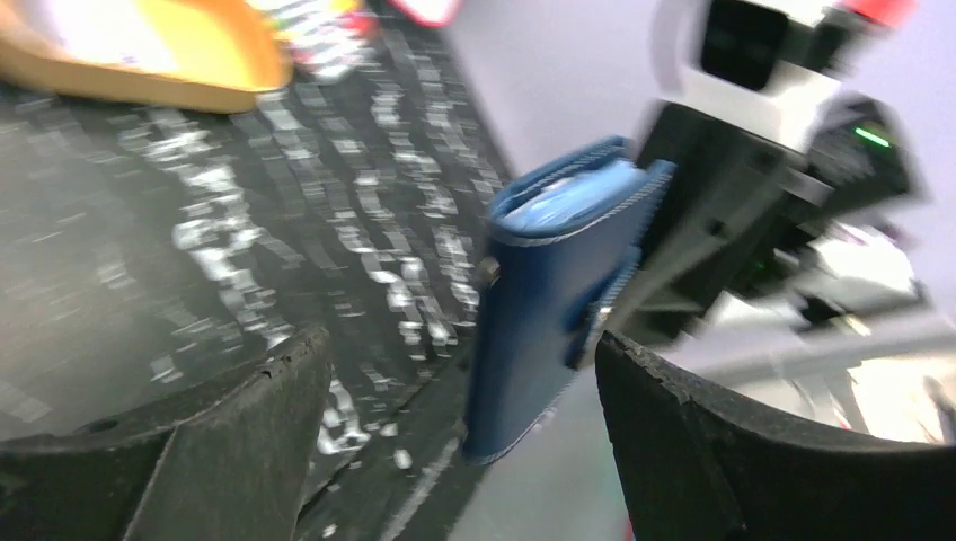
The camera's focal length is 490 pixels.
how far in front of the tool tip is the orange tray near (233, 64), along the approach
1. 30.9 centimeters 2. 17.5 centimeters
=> 1
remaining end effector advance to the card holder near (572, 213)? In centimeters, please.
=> 0.9 centimeters
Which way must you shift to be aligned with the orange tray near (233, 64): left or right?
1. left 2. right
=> 1
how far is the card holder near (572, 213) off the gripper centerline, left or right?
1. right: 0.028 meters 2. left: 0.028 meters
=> 1
